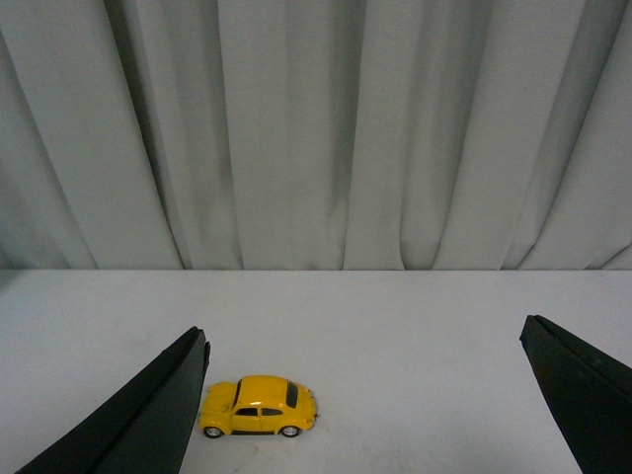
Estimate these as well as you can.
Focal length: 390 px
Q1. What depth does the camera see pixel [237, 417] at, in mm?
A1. 332 mm

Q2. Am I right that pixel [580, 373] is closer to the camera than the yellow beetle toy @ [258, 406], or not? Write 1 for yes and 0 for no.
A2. 1

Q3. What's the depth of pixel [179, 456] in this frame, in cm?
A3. 8.5 cm

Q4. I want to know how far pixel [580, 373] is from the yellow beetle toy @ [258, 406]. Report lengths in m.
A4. 0.292 m

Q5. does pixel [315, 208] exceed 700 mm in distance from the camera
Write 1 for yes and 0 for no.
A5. 0

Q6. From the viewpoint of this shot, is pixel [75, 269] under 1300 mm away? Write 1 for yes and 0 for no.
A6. 1

